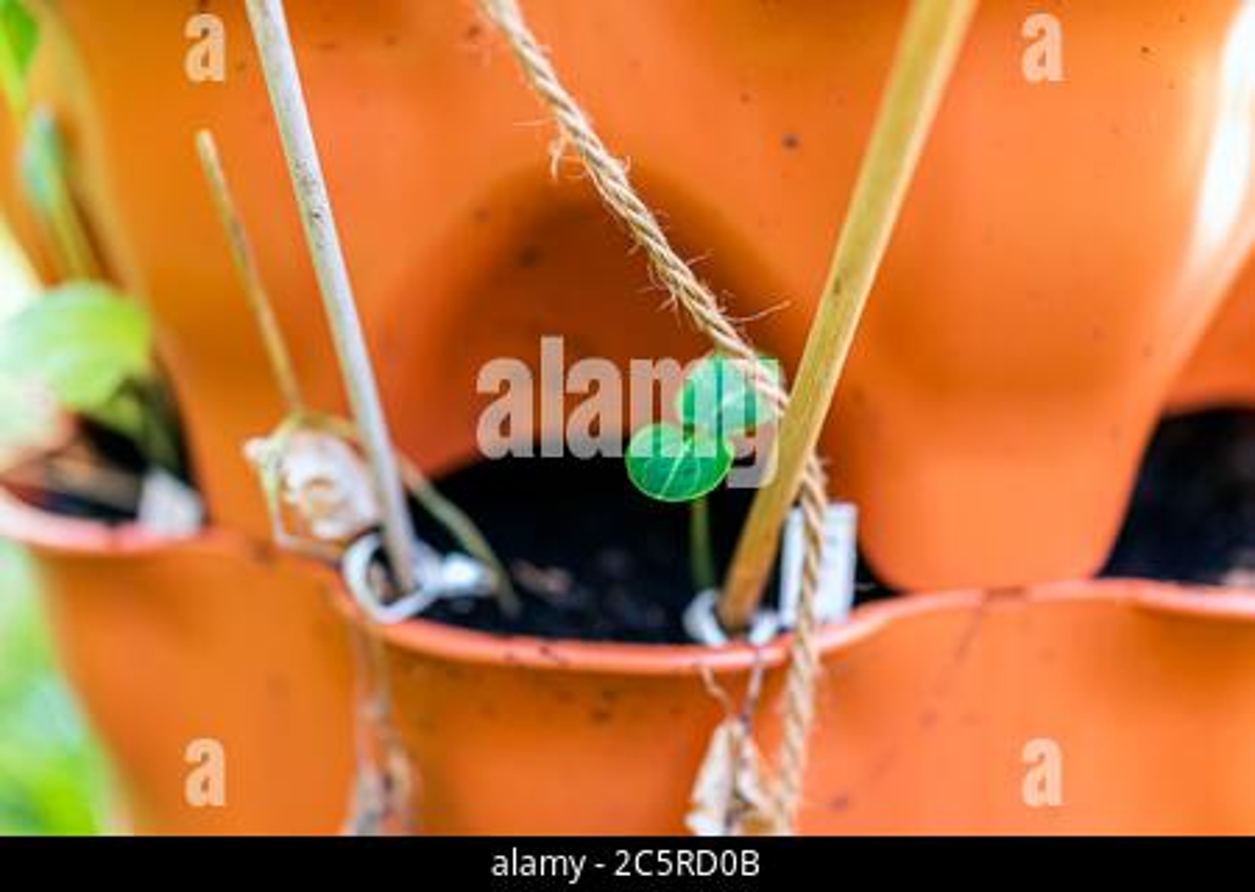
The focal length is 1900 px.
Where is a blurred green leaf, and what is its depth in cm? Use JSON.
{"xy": [43, 165], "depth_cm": 54.2}
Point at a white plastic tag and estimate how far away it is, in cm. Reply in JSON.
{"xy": [829, 570], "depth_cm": 50.4}
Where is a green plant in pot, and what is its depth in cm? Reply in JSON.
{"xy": [701, 447], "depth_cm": 44.5}
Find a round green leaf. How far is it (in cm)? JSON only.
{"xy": [676, 461], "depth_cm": 44.4}
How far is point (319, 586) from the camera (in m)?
0.529
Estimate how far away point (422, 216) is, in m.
0.493
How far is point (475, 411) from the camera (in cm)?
54.4
